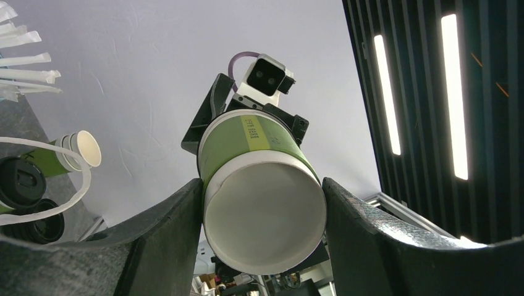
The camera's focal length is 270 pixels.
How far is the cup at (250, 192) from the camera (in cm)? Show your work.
Actual size ≈ 5.6 cm
Edge pixels: (204, 197), (320, 185)
Size in the image = √((320 - 204)² + (197 - 185)²) = 117 px
Depth = focal length × actual size / size in the image = 270 × 5.6 / 117 = 12.9 cm
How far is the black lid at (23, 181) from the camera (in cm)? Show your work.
Actual size ≈ 8.1 cm
Edge pixels: (23, 159), (23, 208)
Size in the image = 208 - 159 = 49 px
Depth = focal length × actual size / size in the image = 270 × 8.1 / 49 = 44.6 cm
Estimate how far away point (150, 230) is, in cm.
7.9
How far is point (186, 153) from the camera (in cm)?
83.4
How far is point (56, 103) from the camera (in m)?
0.725
